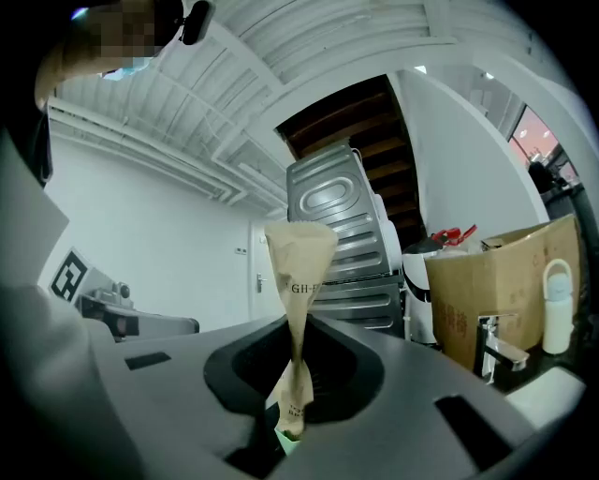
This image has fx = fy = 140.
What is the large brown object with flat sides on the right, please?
It is a cardboard box.
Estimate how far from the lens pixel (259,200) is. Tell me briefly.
247 cm.
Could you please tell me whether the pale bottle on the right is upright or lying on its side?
The bottle is standing upright.
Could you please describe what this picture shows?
A wide-angle view from a gripper shows a beige paper item in front of it, in a white-walled room with stacked grey metal panels, a cardboard box, a pale bottle and part of a person at the upper left.
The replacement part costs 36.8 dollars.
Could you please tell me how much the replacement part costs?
36.8 dollars
